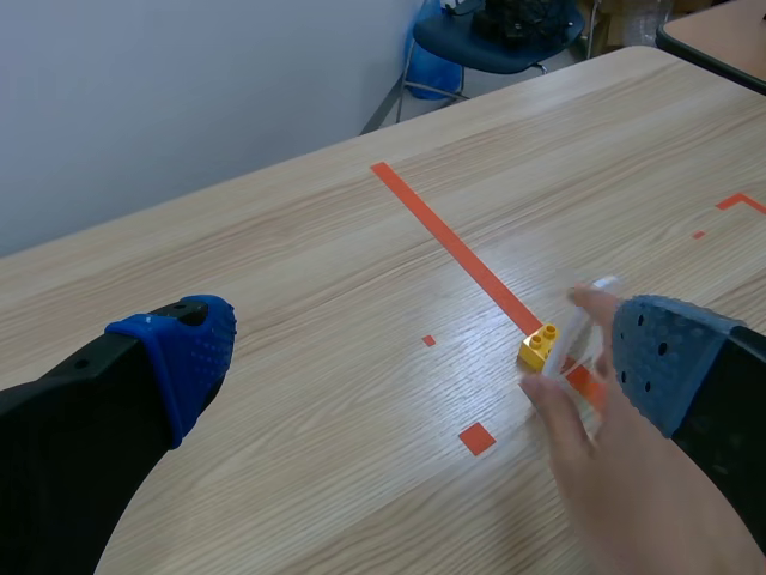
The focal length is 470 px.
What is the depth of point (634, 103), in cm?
62.9
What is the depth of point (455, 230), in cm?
47.9
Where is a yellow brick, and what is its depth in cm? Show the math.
Location: (539, 347)
Edge pixels: (526, 366), (548, 323)
Apparent size = √((548 - 526)² + (366 - 323)²) = 48 px
Physical size ≈ 4.0 cm
Depth = focal length × physical size / apparent size = 470 × 4.0 / 48 = 39.2 cm
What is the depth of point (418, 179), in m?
0.531
